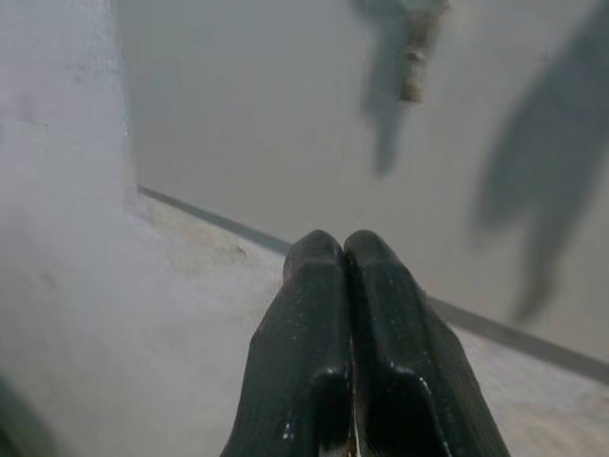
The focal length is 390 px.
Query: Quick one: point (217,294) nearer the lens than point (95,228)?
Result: Yep
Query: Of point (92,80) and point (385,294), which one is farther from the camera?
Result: point (92,80)
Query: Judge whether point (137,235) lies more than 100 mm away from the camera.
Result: Yep
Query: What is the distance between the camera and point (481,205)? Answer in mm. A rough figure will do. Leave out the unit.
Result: 127
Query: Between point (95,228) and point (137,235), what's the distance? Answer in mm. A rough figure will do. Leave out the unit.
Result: 49
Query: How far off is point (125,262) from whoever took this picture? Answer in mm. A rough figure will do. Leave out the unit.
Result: 269
